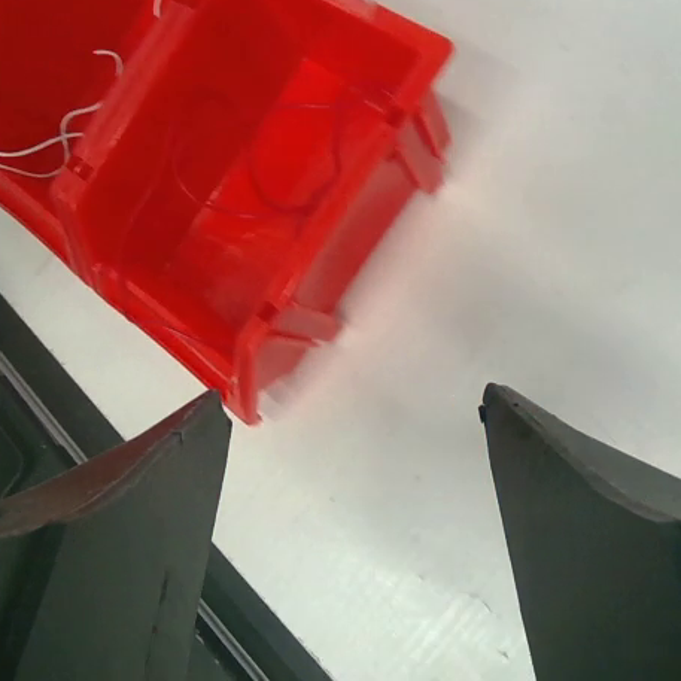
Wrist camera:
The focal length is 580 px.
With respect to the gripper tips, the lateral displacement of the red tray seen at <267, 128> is 5 cm to the left.
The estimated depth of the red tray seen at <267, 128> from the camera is 32 cm.
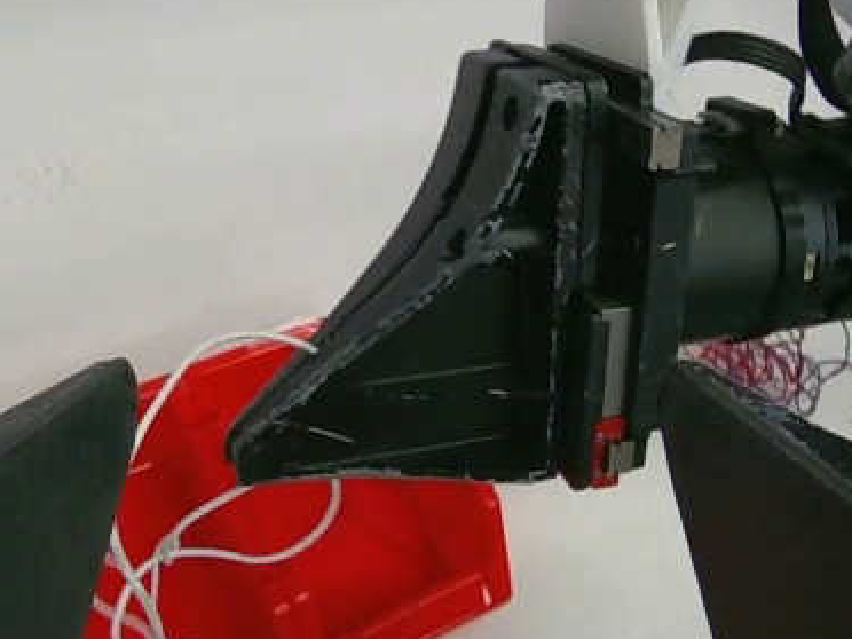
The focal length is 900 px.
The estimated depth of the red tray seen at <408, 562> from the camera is 52 cm.
